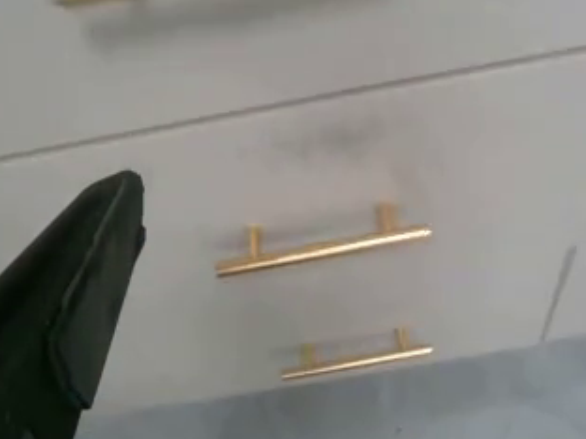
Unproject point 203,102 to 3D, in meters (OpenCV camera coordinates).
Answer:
(-0.047, -0.063, 0.330)

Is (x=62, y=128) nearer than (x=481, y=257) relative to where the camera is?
Yes

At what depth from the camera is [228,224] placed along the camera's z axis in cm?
42.3

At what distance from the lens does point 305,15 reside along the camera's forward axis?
11.43 inches

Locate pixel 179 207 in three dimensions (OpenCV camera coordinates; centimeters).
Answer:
(-7.3, -0.8, 40.3)

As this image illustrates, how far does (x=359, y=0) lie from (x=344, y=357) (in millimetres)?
420

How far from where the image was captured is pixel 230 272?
0.443m

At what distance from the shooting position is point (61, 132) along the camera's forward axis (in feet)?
1.118

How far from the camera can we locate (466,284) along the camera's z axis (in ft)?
1.729

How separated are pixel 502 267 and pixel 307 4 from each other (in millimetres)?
314

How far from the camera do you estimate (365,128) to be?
1.165 feet

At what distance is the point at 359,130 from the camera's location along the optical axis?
356 mm

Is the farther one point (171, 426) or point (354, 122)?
point (171, 426)

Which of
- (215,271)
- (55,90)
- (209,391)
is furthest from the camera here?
(209,391)

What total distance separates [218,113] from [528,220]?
25.3 centimetres

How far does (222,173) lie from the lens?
0.378 m

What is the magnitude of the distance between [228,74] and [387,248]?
0.674 feet

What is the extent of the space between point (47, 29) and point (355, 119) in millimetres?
164

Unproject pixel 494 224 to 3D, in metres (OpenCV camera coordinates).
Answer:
(0.152, 0.004, 0.452)

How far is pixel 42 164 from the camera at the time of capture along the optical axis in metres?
0.360

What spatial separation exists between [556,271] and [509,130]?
208 mm

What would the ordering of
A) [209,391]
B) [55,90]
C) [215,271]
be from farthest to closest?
1. [209,391]
2. [215,271]
3. [55,90]

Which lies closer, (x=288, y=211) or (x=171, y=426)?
(x=288, y=211)
